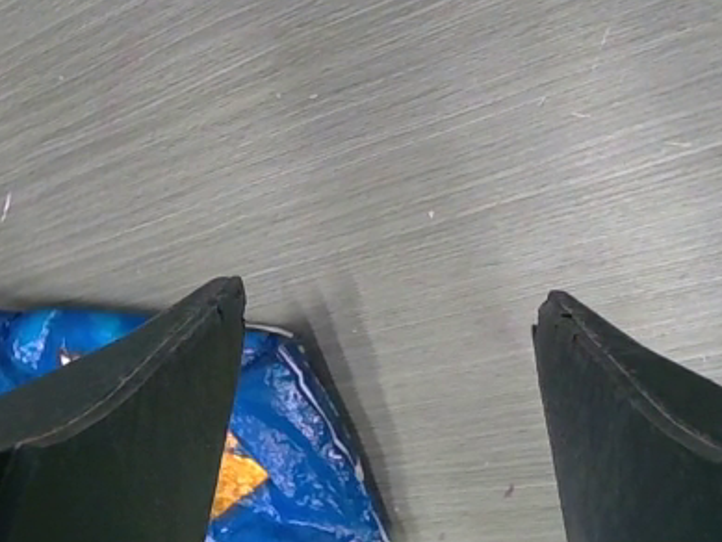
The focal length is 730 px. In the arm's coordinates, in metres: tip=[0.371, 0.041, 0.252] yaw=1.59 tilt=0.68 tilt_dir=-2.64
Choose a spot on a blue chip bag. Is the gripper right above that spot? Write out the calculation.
Blue chip bag: pixel (296, 502)
Where the gripper would land: (559, 127)
Error right in the picture ~ -0.147 m
Error up in the picture ~ -0.247 m
Picture right, in the arm's axes = (cos(yaw), sin(yaw)) = (cos(1.59), sin(1.59)) = (-0.019, 1.000)
Picture up, in the arm's axes = (-sin(yaw), cos(yaw)) = (-1.000, -0.019)
Move = error right * picture right + error up * picture up = -0.147 * (-0.019, 1.000) + (-0.247) * (-1.000, -0.019) = (0.250, -0.142) m
Goal = tip + move = (0.371, 0.041) + (0.250, -0.142) = (0.621, -0.101) m
Distance to move = sqrt(0.250**2 + (-0.142)**2) = 0.288 m
Lined up (within 0.02 m)? 0.288 >= 0.02, so no
